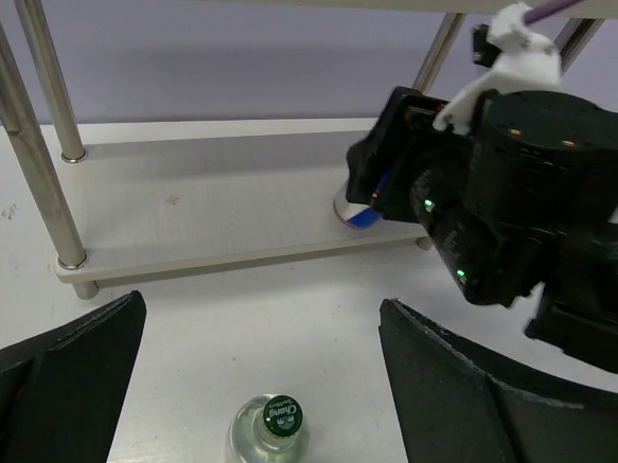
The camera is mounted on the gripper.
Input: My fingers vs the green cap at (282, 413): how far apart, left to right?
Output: Right by 0.4 in
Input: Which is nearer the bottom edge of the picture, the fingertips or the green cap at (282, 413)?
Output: The green cap at (282, 413)
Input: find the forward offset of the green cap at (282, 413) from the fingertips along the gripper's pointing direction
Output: About 0.5 in
